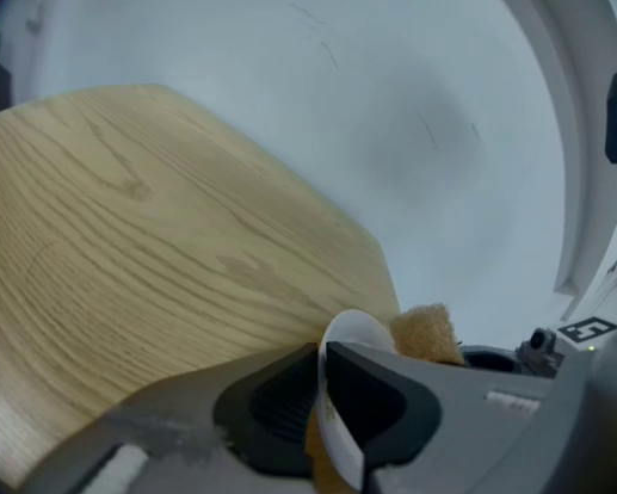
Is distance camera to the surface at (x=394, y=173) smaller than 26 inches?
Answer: Yep
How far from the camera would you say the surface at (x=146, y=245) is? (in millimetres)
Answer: Its depth is about 96 millimetres.
